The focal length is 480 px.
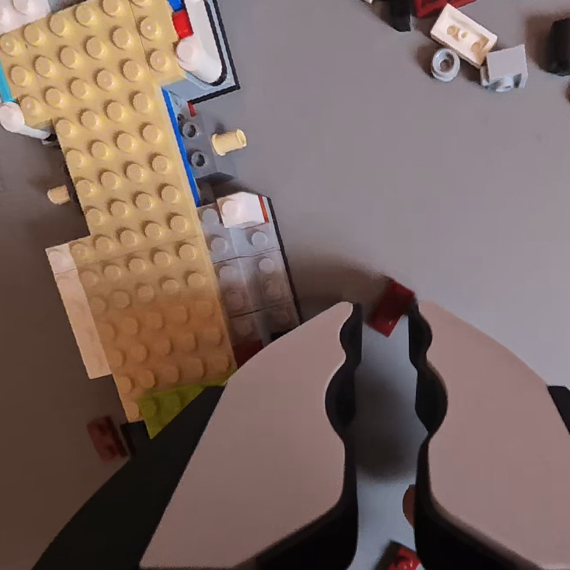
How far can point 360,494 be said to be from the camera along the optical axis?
15.2 centimetres

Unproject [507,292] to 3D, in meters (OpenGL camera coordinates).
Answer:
(0.066, -0.002, -0.131)

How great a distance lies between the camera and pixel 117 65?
0.146 m

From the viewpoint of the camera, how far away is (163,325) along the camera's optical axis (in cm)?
14.9

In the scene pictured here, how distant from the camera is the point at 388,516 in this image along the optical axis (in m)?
0.149

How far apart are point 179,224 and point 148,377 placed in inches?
1.82

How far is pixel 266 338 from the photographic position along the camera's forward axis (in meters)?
0.147

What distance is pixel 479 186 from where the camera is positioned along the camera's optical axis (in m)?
0.132

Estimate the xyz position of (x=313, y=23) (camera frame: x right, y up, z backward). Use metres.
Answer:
(0.010, 0.073, -0.146)

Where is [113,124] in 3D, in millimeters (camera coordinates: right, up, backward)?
(-43, 42, -148)

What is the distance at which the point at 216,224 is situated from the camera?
0.144m

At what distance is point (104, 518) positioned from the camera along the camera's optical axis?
7.3 centimetres

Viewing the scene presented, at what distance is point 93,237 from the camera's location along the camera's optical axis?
0.154 metres
